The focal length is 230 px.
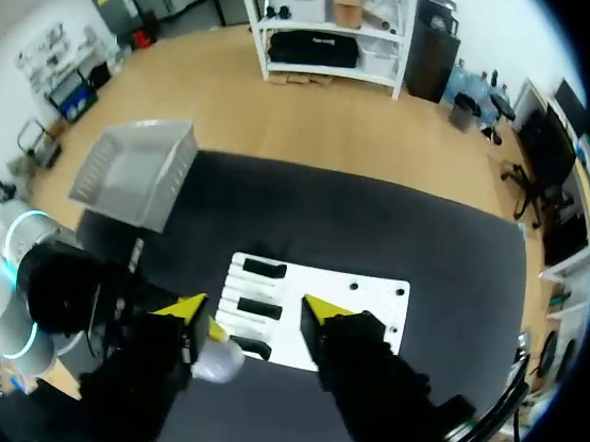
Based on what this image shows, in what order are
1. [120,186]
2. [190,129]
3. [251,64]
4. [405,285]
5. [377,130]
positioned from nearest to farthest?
[405,285] < [190,129] < [120,186] < [377,130] < [251,64]

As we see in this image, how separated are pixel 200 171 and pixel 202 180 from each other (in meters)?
0.03

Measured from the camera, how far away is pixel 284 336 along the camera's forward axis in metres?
0.31

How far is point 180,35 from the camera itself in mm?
2606

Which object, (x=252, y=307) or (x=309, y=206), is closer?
(x=252, y=307)

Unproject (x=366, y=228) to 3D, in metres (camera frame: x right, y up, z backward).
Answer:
(0.122, -0.014, -0.373)

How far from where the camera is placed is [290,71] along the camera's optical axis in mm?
1698

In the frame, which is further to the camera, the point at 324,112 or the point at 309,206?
the point at 324,112

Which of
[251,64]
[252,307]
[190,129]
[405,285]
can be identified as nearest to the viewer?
[252,307]

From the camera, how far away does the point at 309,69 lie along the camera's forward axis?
5.152 ft

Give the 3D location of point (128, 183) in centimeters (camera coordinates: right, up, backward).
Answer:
(-41.6, 9.6, -44.8)

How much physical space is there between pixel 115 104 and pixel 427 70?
11.575 feet

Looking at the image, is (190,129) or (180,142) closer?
(180,142)

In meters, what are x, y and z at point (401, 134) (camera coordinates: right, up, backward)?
(0.789, 0.613, -1.420)

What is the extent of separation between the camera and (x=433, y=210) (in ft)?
1.24

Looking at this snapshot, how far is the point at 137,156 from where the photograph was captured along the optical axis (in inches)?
18.88

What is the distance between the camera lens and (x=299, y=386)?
0.28 metres

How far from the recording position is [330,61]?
4.892 feet

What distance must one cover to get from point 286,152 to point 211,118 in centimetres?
74.2

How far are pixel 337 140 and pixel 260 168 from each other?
1.13 meters

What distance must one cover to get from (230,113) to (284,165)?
1459 mm

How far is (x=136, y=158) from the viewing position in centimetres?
47.6

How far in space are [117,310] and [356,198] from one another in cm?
38.6
